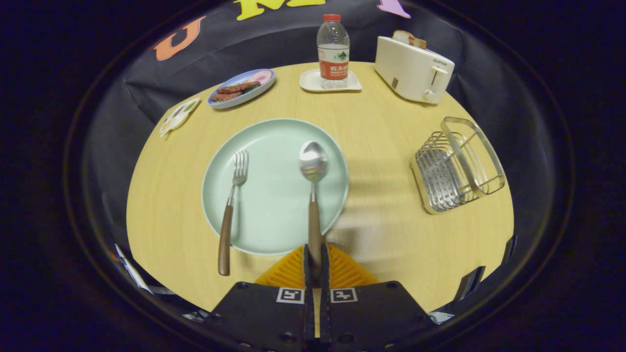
**Need depth of the pale green plate at pixel 274,215 from the camera. Reply in plain English.**
I'd say 7.3 inches.

**The spoon at pixel 313,164 closer than the fork at pixel 227,225?**
No.

**Does point 205,83 appear closer to the camera than point 407,176 in this picture?**
No.

**Estimate the extra distance from the camera to point 371,102 compared with point 317,177. Reply in plain English.**
by 3.2 inches

**Tell me the distance between the camera and point 278,92. Reply in plain English.**
I'd estimate 12.6 inches.

**Need to know how much deeper point 354,101 is than point 290,283. Reply in plain English.**
By about 8.1 inches.

**What's the as-the-crow-flies distance from the fork at pixel 227,225 to the spoon at pixel 313,164? Reply in plain English.**
I get 5.3 inches.

**need distance the pale green plate at pixel 274,215 to point 205,83
Reply in plain English.**
Straight line: 30.4 inches.

